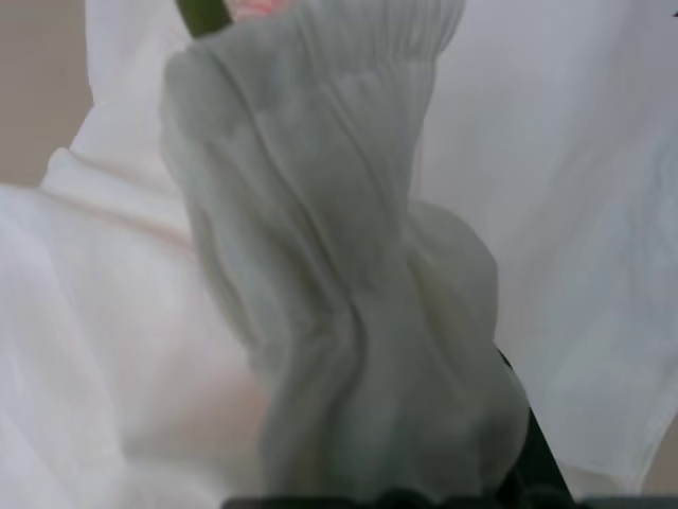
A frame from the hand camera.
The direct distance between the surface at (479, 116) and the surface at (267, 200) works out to 11.5 cm.
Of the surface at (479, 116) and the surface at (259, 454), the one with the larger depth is the surface at (479, 116).
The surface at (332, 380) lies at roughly 8.1 cm from the camera.
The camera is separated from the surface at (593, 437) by 16.1 cm.
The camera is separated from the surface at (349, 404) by 8.0 cm.
